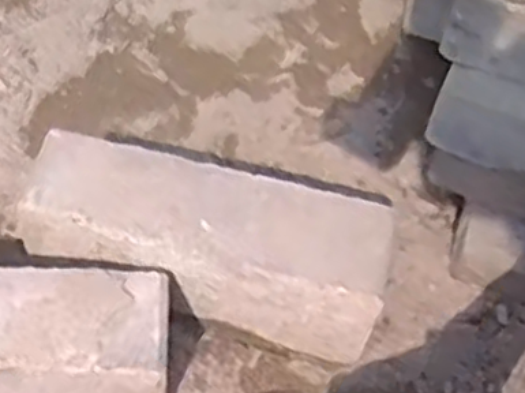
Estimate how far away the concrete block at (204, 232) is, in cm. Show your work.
Endpoints: (21, 199), (384, 289)
Real span: about 22.6 cm
Span in pixels = sqrt((384 - 21)^2 + (289 - 199)^2) = 374 px
Focal length: about 910 px
Depth = focal length * real span / span in pixels = 910 * 22.6 / 374 = 55.0 cm
